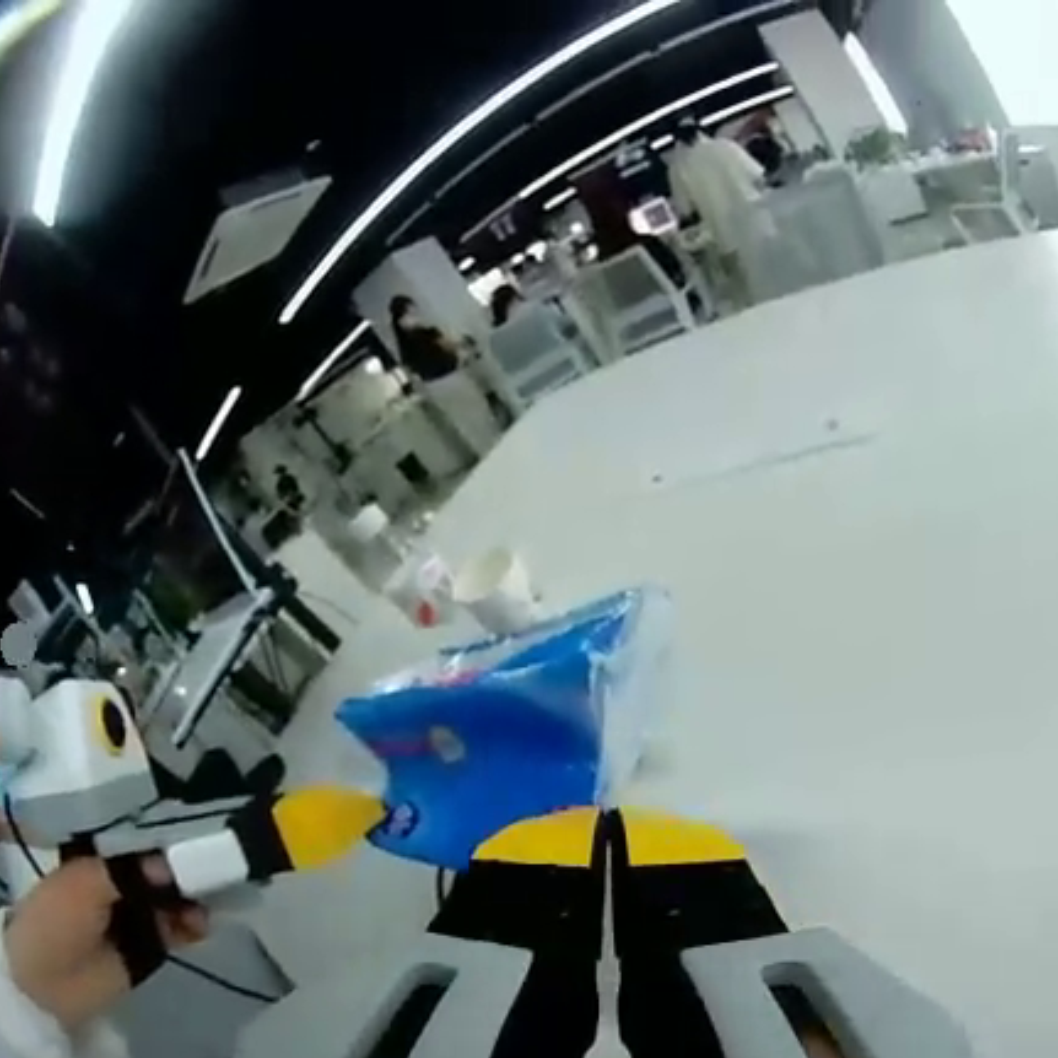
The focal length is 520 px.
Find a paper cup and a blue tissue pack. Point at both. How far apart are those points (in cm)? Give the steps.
Paper cup: pixel (494, 587), depth ~ 43.8 cm
Blue tissue pack: pixel (509, 730), depth ~ 17.0 cm
Difference in the image plane ~ 7.1 cm
Depth difference = 43.8 - 17.0 = 26.8 cm
Distance = sqrt(difference in the image plane**2 + depth difference**2) = sqrt(7.1**2 + 26.8**2) = 27.7 cm
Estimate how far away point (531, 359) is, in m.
2.94
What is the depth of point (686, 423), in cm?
64.0
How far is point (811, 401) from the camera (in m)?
0.51
